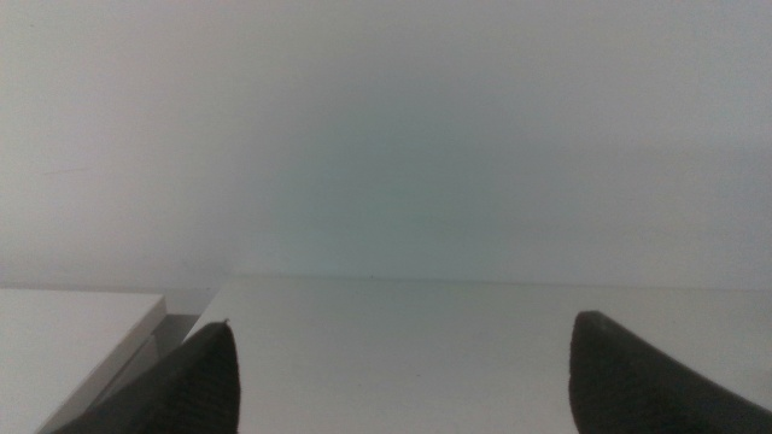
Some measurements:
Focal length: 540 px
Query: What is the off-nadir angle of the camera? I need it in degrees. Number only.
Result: 72
